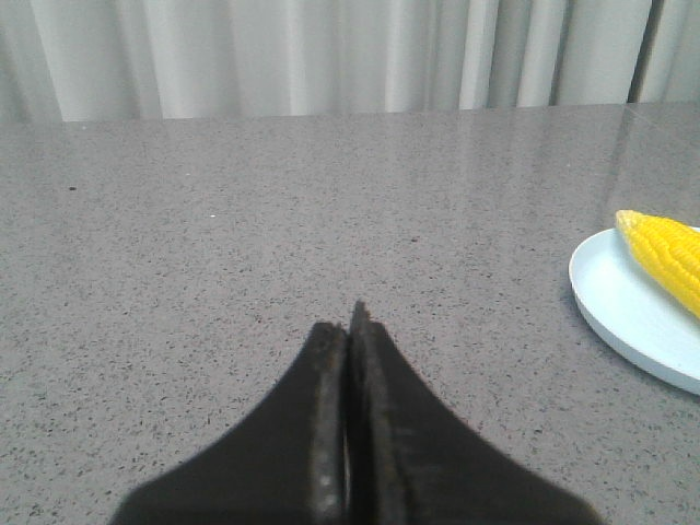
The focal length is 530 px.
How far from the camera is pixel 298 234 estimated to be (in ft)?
1.55

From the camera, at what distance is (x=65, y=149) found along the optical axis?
64.9 cm

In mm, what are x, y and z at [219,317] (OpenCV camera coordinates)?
(-93, 56, 378)

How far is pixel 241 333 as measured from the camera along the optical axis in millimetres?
364

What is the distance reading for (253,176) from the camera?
577 millimetres

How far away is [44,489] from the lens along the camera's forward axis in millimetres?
268

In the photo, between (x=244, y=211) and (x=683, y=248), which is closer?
(x=683, y=248)

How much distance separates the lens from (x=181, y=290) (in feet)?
1.33

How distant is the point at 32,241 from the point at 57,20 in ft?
1.14

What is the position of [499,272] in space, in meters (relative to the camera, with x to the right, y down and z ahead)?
(0.116, 0.027, 0.420)

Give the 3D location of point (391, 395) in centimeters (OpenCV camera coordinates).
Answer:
(0.6, 2.5, 8.6)

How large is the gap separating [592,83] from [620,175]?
26.2 centimetres

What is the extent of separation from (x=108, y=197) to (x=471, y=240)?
1.169 feet

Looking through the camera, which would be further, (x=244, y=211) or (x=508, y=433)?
(x=244, y=211)

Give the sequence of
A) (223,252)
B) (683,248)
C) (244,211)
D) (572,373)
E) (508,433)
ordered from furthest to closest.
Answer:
(244,211)
(223,252)
(683,248)
(572,373)
(508,433)

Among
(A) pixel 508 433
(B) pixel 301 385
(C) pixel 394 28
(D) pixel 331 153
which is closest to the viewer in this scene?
(B) pixel 301 385

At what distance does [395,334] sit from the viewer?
36.1 centimetres

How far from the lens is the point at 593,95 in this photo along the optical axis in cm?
77.8

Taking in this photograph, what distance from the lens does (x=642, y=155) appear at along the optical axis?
609mm

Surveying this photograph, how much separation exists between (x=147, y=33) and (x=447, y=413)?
728mm

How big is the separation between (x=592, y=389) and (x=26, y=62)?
76.3 cm

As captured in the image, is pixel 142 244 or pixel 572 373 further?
pixel 142 244
